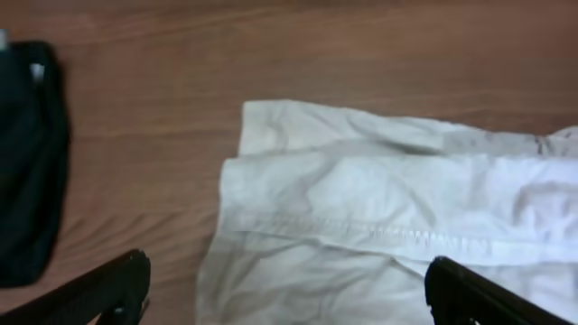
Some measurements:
<question>Give the straight-line distance between the black garment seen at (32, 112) and the tool tip. No need to be exact. Use a full sentence.</question>
<answer>Measured at the fingertips, my distance to the black garment is 34 cm.</answer>
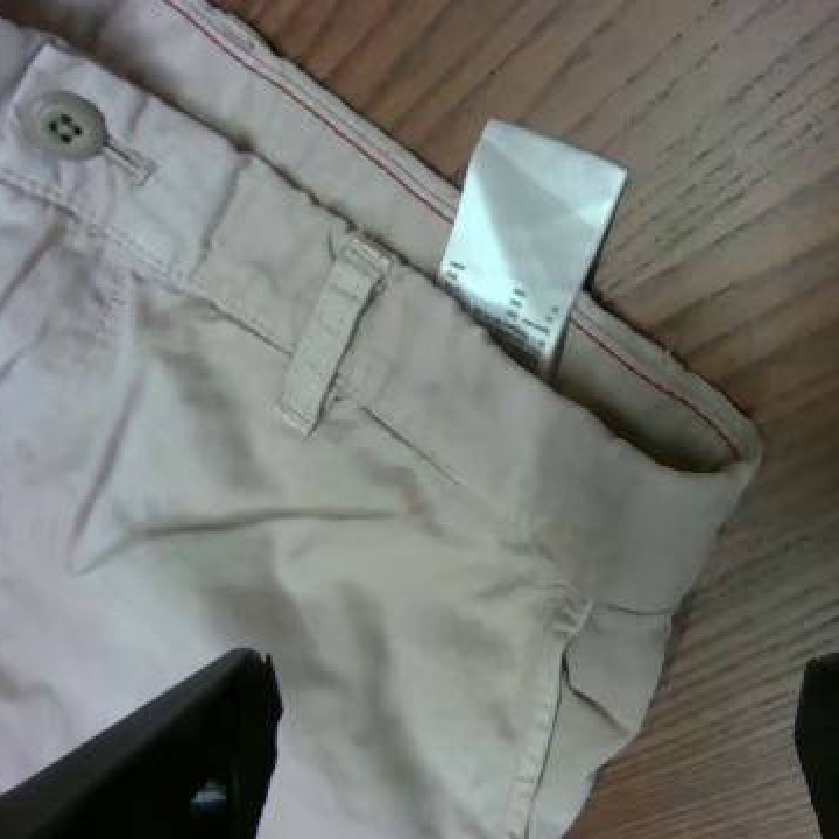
<question>Give the straight-line distance between the beige cloth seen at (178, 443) and the tool tip. No need to be exact. Use a full sentence.</question>
<answer>Measured at the fingertips, my distance to the beige cloth is 15 cm.</answer>
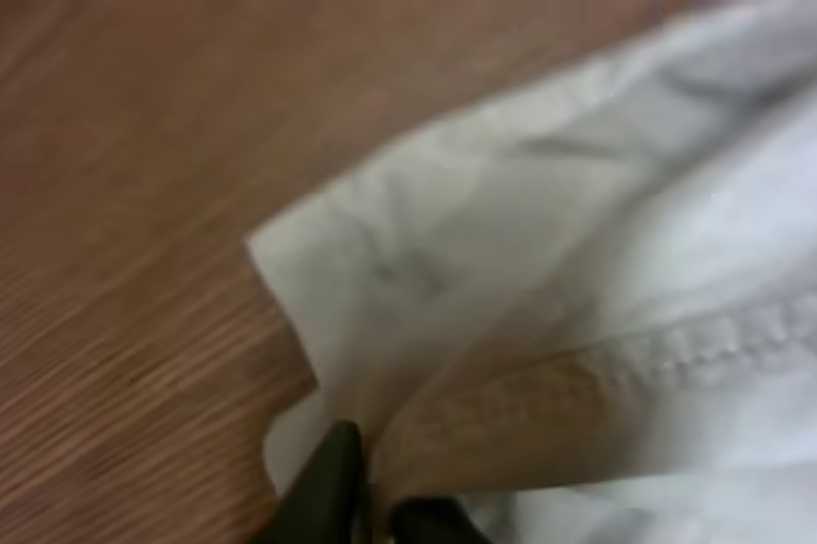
<question>Give the straight-line distance between the beige cloth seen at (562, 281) and the tool tip. No need to be exact. Use a full sentence.</question>
<answer>Measured at the fingertips, my distance to the beige cloth is 7 cm.</answer>
